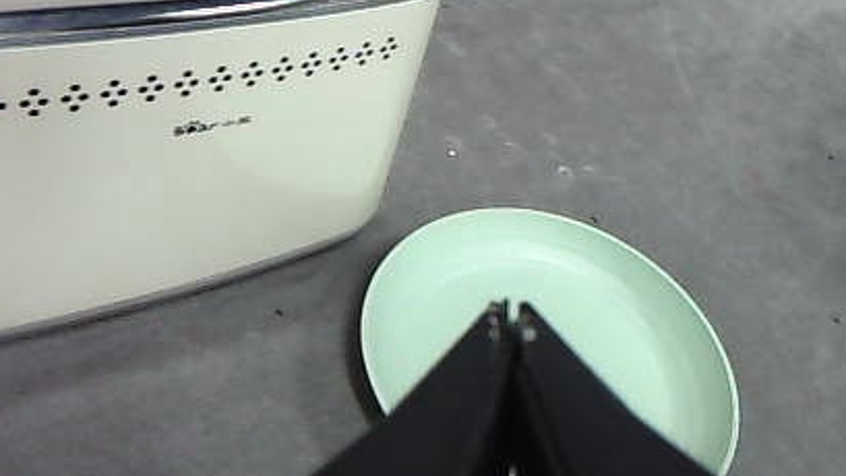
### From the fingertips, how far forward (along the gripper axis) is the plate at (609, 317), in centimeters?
Ignoring sideways offset, the plate at (609, 317) is ahead of the fingertips along the gripper's pointing direction by 34.7cm.

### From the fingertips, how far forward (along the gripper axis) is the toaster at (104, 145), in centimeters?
Ignoring sideways offset, the toaster at (104, 145) is ahead of the fingertips along the gripper's pointing direction by 22.3cm.

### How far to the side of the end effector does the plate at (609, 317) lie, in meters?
To line the gripper up with the plate at (609, 317), it needs to move 0.056m to the right.

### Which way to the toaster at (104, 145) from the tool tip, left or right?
Relative to the end effector, the toaster at (104, 145) falls on the left.

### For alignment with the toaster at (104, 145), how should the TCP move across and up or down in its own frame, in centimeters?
To line the gripper up with the toaster at (104, 145) in its own frame, it should move 15.5cm to the left and 5.5cm down.

